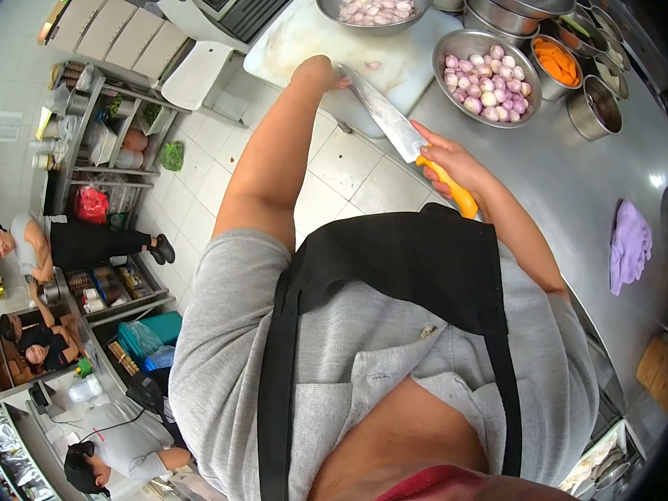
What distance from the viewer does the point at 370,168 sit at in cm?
122.5

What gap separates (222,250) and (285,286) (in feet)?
0.231

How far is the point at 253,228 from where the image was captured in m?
0.252

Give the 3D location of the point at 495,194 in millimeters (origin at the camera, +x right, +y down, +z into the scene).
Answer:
(235, -79, 315)

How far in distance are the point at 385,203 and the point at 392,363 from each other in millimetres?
1140

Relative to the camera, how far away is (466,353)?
0.157 meters

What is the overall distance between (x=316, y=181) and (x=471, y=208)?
1072mm

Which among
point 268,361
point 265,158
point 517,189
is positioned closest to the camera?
point 268,361

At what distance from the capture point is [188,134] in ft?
4.991

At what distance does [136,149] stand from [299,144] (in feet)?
5.882

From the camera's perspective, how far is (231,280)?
199mm

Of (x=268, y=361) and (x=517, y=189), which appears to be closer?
(x=268, y=361)

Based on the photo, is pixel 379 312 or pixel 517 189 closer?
pixel 379 312

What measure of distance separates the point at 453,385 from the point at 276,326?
128mm

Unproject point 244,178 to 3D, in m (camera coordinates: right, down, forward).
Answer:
(-0.104, -0.085, 0.285)

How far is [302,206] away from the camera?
4.575 feet

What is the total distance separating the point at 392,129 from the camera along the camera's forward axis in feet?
1.288

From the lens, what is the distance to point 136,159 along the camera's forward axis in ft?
4.598

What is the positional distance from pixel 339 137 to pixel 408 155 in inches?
38.14

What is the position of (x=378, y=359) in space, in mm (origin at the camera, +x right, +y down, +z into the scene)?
(26, 63, 139)

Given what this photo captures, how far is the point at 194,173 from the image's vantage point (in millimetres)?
1570

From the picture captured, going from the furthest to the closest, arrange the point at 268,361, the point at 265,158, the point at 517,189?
the point at 517,189, the point at 265,158, the point at 268,361
